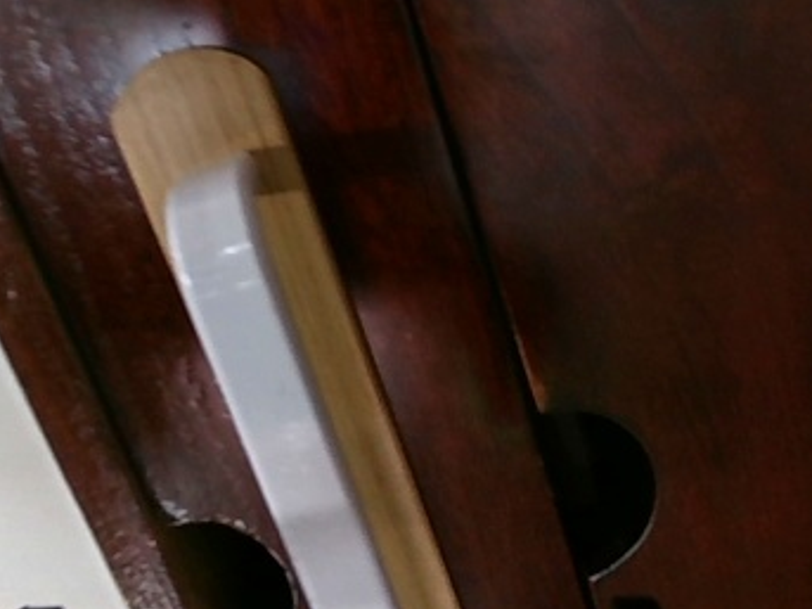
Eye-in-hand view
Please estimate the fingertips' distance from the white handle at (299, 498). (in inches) 0.7 inches away.
